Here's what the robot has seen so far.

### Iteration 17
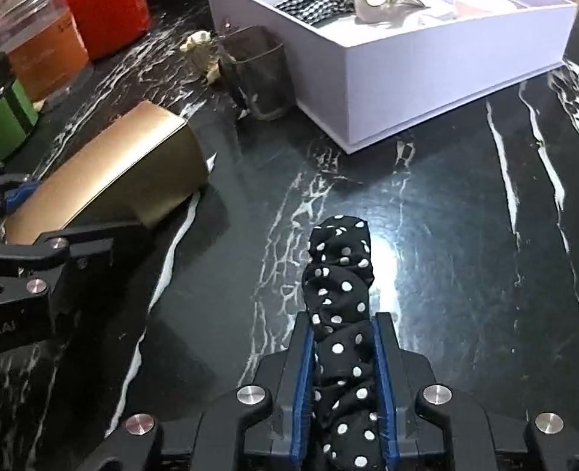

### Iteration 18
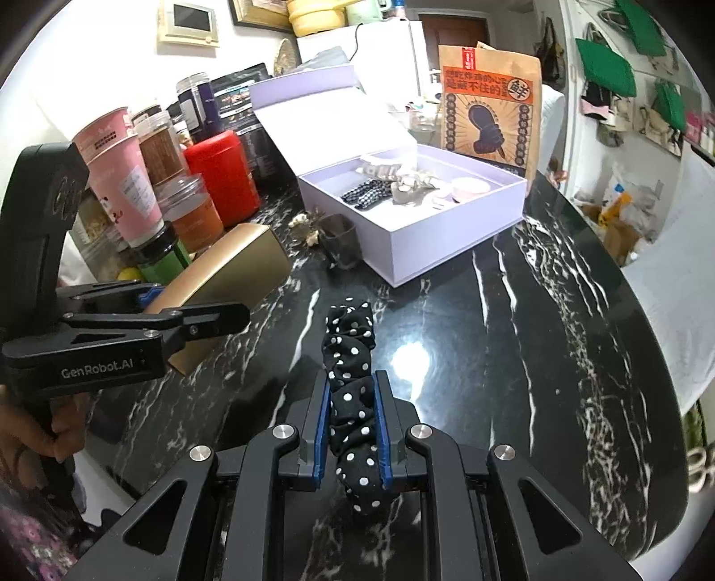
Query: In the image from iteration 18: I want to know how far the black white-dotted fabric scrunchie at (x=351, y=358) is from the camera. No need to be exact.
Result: From where the picture was taken, the black white-dotted fabric scrunchie at (x=351, y=358) is about 11 cm away.
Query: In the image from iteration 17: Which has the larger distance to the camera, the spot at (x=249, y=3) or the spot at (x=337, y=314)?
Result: Comparing the spot at (x=337, y=314) and the spot at (x=249, y=3), the more distant object is the spot at (x=249, y=3).
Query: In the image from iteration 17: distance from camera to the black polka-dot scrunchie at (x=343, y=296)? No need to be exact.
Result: The estimated depth of the black polka-dot scrunchie at (x=343, y=296) from the camera is 12 cm.
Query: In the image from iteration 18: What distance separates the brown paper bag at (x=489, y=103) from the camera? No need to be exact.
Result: The camera is separated from the brown paper bag at (x=489, y=103) by 28 cm.
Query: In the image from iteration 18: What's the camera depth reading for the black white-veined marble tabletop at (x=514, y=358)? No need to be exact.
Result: The scene depth at the black white-veined marble tabletop at (x=514, y=358) is 18 cm.
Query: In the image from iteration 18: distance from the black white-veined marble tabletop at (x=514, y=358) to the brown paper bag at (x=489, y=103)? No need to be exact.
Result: The 3D distance between the black white-veined marble tabletop at (x=514, y=358) and the brown paper bag at (x=489, y=103) comes to 36 cm.
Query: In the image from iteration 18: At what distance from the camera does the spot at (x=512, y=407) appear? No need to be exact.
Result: The spot at (x=512, y=407) has a depth from the camera of 16 cm.
